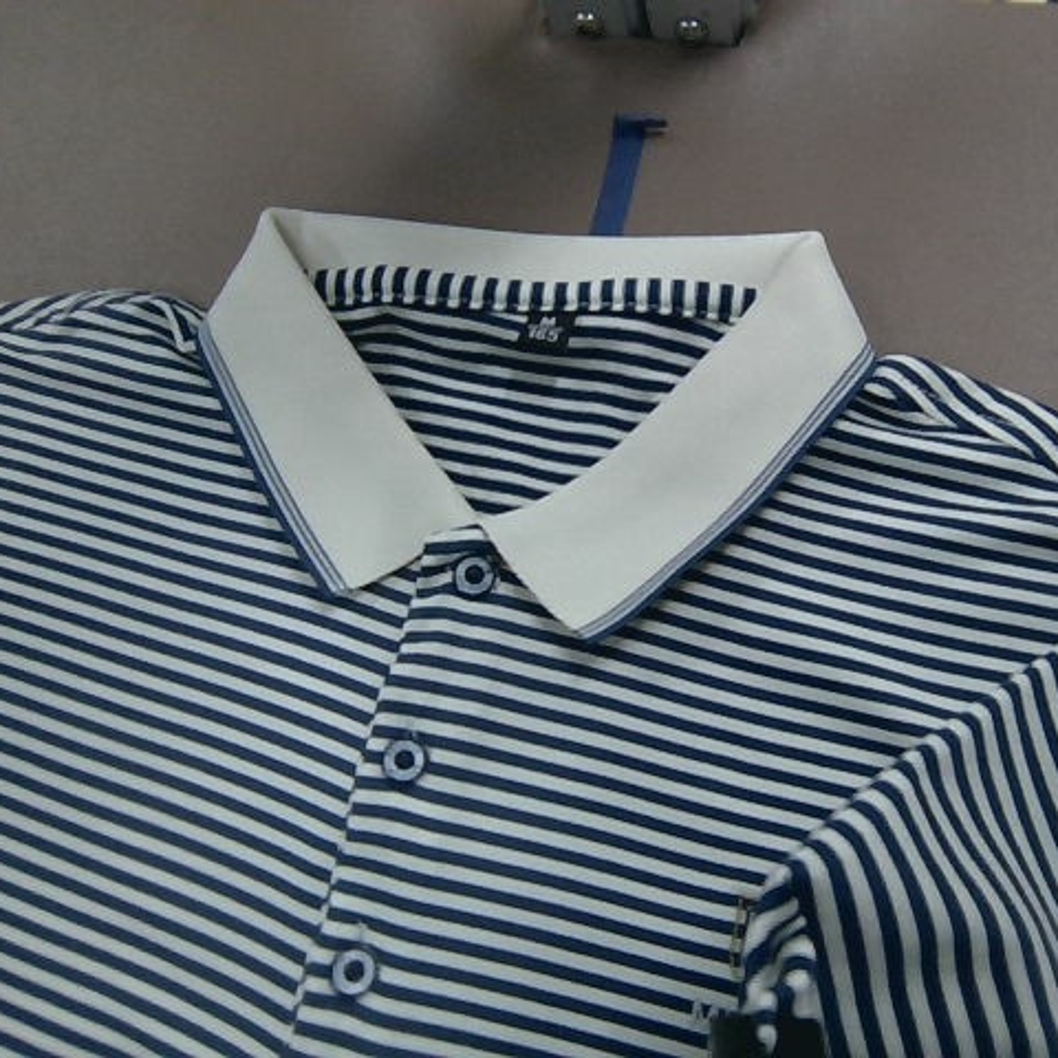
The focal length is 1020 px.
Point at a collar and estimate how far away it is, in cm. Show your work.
Position in the image: (355, 486)
Endpoints: (232, 414), (809, 441)
Apparent span = √((809 − 232)² + (441 − 414)²) = 578 px
Physical span ≈ 16.1 cm
Depth = focal length × physical span / apparent span = 1020 × 16.1 / 578 = 28.4 cm
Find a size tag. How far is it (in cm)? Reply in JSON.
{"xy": [547, 331], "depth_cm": 28.2}
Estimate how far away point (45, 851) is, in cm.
25.7
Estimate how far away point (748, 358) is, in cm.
27.6
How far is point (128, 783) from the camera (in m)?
0.261
